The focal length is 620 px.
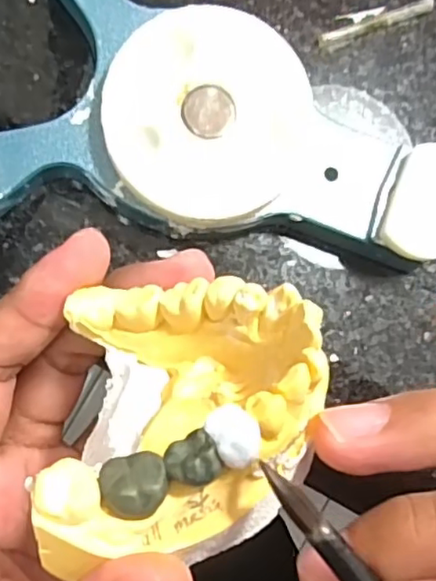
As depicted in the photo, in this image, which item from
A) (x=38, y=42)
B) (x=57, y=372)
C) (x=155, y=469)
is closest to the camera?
(x=155, y=469)

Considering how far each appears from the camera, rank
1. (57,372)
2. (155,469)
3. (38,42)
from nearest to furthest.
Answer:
(155,469)
(57,372)
(38,42)

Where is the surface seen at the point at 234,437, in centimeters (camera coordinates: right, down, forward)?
(0.3, 2.5, 10.1)

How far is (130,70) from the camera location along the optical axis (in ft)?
0.566

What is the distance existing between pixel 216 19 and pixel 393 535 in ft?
0.452

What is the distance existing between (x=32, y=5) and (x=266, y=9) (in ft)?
0.222

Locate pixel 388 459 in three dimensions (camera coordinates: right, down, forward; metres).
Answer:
(0.030, 0.030, 0.110)

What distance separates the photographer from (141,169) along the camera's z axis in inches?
6.76

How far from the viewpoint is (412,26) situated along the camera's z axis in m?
0.206

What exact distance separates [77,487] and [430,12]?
6.99 inches

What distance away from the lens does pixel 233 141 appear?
0.176m

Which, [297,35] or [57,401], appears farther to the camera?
[297,35]

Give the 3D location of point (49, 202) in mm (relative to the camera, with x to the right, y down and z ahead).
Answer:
(-49, -24, 181)

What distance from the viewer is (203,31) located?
0.581ft

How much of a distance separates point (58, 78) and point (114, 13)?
23 millimetres

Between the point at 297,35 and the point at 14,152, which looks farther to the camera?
the point at 297,35

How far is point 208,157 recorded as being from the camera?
0.574ft

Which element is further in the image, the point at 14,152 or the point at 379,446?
the point at 14,152

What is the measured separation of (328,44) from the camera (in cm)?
20.1

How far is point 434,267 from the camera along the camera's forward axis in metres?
0.196

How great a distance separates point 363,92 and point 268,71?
0.122 ft

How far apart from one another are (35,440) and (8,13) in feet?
0.398

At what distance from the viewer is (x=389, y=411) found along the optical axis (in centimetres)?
11.2
